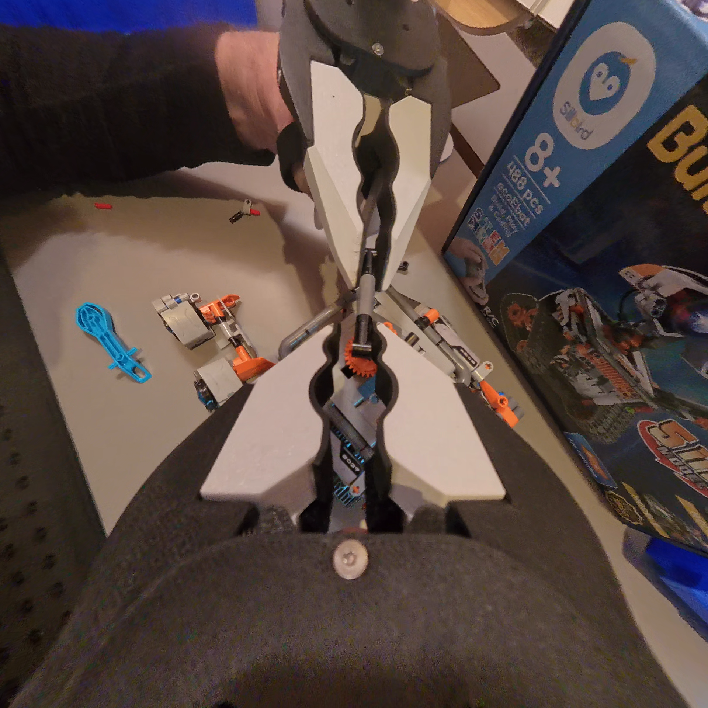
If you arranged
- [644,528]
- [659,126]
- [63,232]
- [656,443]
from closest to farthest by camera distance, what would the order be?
[659,126], [656,443], [644,528], [63,232]

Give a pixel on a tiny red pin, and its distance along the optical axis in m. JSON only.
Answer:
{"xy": [103, 206], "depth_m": 0.318}

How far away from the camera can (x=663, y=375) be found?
0.17 metres

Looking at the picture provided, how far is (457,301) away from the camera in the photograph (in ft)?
1.06

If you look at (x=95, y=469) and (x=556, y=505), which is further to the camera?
(x=95, y=469)

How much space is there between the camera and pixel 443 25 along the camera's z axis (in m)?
0.42

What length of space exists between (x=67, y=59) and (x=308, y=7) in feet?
0.71

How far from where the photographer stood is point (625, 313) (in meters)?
0.18

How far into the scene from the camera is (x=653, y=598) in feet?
0.87

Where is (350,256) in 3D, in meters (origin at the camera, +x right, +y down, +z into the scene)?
(-0.002, -0.047, 0.143)

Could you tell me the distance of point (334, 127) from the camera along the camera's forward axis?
138 millimetres

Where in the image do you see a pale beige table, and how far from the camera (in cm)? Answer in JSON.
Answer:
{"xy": [126, 429], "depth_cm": 27.2}

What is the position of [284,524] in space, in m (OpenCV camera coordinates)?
(-0.013, 0.033, 0.057)

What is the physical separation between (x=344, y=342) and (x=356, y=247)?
6.3cm

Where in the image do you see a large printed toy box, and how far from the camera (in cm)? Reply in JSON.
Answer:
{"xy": [597, 245], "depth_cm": 17.4}

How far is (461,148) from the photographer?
0.37m

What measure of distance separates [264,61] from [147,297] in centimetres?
23.2

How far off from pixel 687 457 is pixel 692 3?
225 mm

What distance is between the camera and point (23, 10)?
11.17 inches

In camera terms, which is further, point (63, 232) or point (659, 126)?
point (63, 232)
